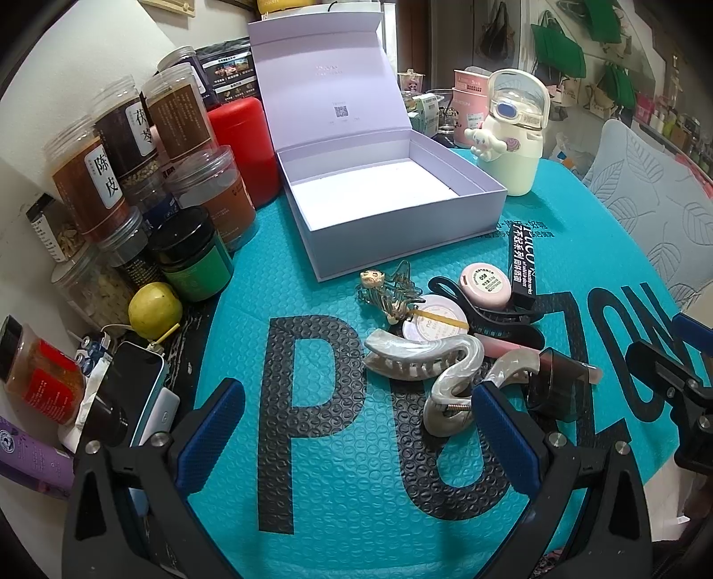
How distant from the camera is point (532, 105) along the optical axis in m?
0.235

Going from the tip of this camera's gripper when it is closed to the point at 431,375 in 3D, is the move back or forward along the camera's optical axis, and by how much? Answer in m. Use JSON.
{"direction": "forward", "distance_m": 0.047}

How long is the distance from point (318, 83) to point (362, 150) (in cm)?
13.5

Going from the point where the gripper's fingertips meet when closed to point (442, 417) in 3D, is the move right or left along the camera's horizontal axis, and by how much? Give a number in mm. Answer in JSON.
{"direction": "right", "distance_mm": 56}

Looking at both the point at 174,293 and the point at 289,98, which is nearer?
the point at 174,293

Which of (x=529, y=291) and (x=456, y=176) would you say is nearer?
(x=529, y=291)

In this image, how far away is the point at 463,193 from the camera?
1.062 feet

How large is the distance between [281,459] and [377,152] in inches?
16.72

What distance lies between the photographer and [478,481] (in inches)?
5.40

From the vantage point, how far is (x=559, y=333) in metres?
0.200

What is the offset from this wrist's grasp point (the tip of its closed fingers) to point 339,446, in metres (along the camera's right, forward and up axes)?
(-0.010, 0.030, -0.060)

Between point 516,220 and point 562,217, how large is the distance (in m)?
0.105

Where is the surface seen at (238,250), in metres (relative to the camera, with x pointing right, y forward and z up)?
(-0.137, 0.297, 0.060)

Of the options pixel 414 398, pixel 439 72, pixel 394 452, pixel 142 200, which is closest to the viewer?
pixel 394 452

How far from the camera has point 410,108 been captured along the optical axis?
42.9cm

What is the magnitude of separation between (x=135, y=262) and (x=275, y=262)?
151 mm

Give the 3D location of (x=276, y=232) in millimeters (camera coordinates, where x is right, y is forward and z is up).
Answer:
(-94, 309, 82)

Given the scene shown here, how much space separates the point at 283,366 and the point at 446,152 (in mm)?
337

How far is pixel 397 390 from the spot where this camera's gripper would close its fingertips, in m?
0.069

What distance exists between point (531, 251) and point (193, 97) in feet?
1.261

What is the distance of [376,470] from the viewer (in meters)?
0.149

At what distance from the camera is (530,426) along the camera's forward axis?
69 mm

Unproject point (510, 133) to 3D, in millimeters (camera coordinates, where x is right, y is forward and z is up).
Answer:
(204, 266, 220)

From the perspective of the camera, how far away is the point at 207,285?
241 millimetres

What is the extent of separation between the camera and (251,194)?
12.84 inches

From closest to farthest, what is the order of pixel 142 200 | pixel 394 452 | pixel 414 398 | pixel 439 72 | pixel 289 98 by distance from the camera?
pixel 394 452 < pixel 414 398 < pixel 142 200 < pixel 289 98 < pixel 439 72

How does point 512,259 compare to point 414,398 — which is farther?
point 512,259
